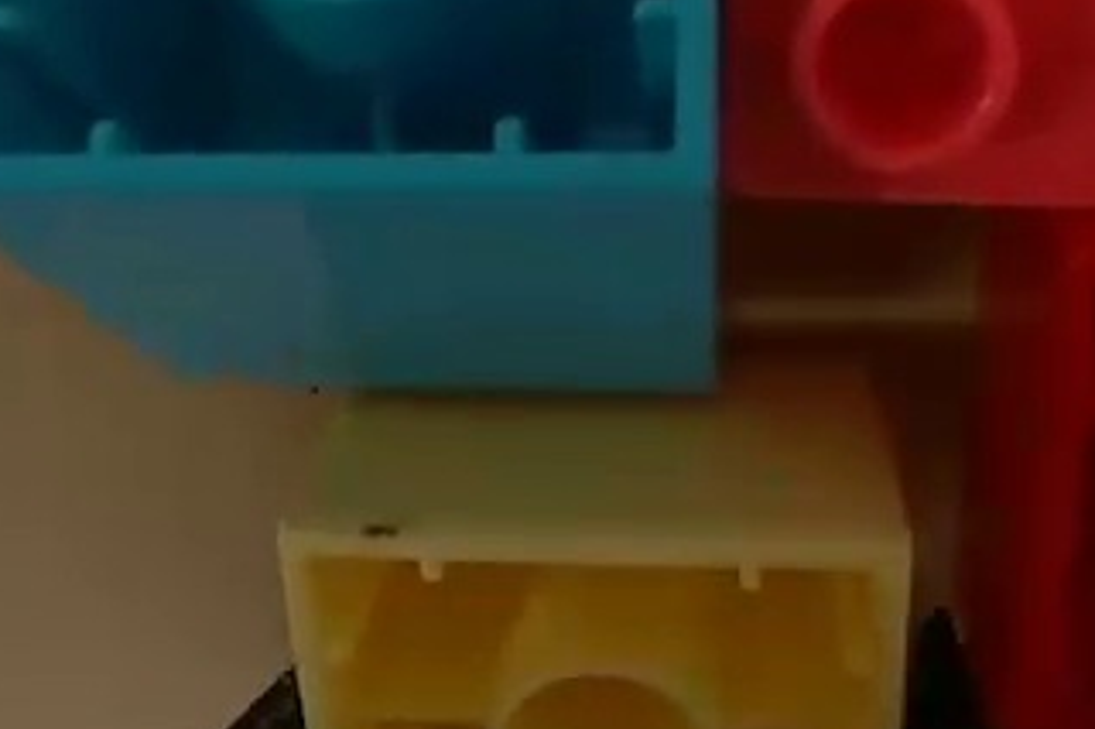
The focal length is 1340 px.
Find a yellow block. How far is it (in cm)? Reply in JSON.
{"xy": [597, 628], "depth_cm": 7.2}
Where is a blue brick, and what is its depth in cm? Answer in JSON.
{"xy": [330, 53], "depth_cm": 6.2}
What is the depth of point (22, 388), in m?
0.10
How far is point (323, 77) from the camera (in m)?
0.07
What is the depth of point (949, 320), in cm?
8.8
